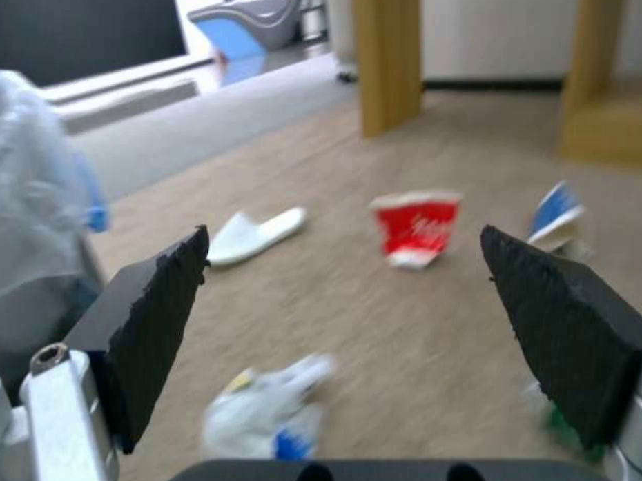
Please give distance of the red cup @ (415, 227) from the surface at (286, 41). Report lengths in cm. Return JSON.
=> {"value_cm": 597.0}
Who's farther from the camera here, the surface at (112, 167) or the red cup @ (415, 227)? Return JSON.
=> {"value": "surface at (112, 167)"}
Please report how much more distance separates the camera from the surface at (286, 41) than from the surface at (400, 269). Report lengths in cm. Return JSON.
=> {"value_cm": 527.4}
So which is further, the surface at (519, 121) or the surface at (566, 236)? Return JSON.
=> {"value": "surface at (519, 121)"}
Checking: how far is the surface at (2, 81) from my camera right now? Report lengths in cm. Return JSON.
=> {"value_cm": 35.6}
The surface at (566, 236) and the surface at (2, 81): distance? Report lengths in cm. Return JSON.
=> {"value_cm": 81.6}
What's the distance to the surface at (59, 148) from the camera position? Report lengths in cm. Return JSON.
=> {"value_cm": 39.1}
